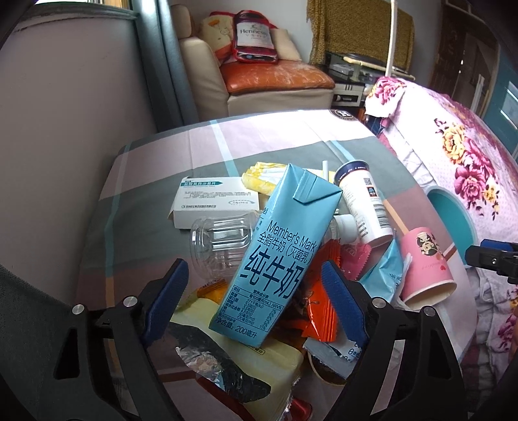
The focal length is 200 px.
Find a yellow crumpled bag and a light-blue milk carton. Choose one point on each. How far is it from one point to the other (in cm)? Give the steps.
Yellow crumpled bag: pixel (259, 359), depth ≈ 10.6 cm
Light-blue milk carton: pixel (278, 256), depth ≈ 11.2 cm
Difference across the image ≈ 7.5 cm
Depth difference = 11.2 − 10.6 = 0.6 cm
Straight-line distance = √(difference across the image² + depth difference²) = √(7.5² + 0.6²) = 7.5 cm
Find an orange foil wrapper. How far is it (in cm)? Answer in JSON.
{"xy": [319, 304], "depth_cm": 11.1}
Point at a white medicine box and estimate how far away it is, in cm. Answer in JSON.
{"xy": [215, 202], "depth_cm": 24.3}
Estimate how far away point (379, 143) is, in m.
0.357
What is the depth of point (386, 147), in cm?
35.0
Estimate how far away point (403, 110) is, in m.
0.509
